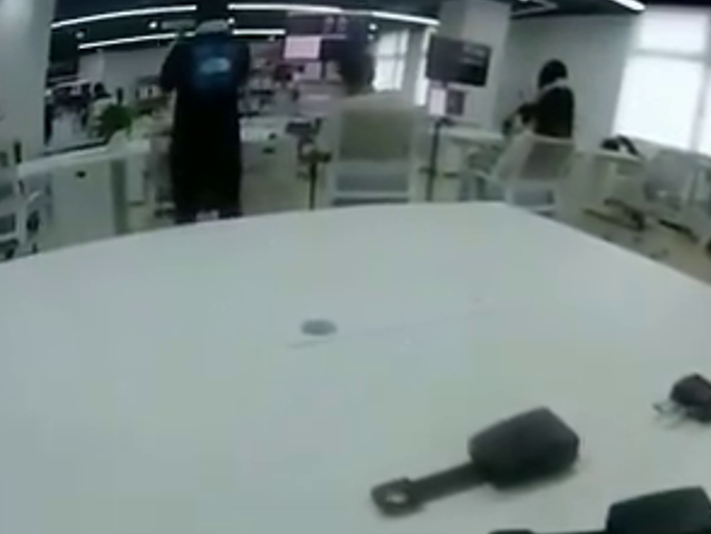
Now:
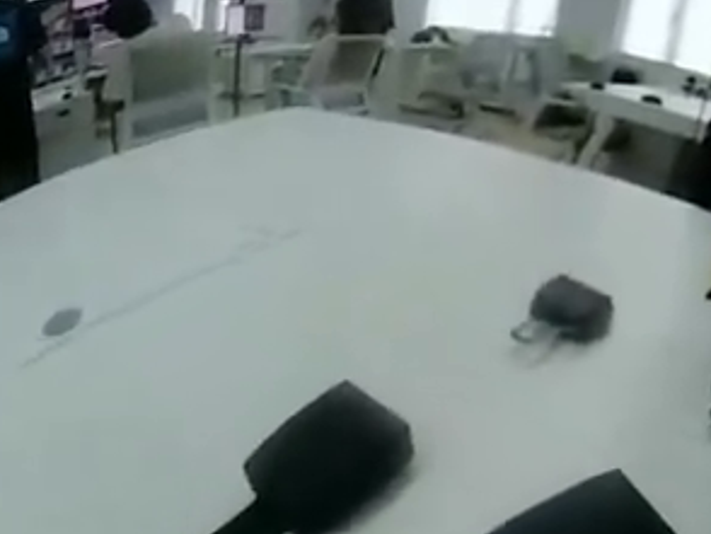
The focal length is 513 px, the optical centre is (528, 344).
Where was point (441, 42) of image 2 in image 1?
[628, 153]
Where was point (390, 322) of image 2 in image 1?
[571, 383]
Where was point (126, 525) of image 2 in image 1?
[373, 458]
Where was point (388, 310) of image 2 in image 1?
[570, 375]
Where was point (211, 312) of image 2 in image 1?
[442, 350]
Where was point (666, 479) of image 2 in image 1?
out of view
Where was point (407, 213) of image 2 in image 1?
[590, 311]
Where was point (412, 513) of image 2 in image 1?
[568, 491]
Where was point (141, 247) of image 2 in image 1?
[379, 292]
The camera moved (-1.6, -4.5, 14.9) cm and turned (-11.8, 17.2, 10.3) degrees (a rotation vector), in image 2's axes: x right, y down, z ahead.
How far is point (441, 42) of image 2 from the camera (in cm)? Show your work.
Same point in image 1: (628, 153)
Lens distortion: too large to triangulate
Depth by eye ≈ 394.4 cm
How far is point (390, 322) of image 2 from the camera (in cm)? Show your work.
Same point in image 1: (571, 383)
Lens distortion: small
Without the rotation = (571, 383) rotated by (11.8, -17.2, -10.3) degrees = (412, 282)
Disparity in y = 282 - 322 = -40 px
Pixels from centre = 282 - 344 = -62 px
Depth = (focal length · move down - pixels from centre · move ahead) / disparity = (513 · (-4.5) - (-62) · 14.9) / (-40) = (-2308.5 - (-923.8)) / (-40) = -1384.7 / (-40) = 34.6 cm
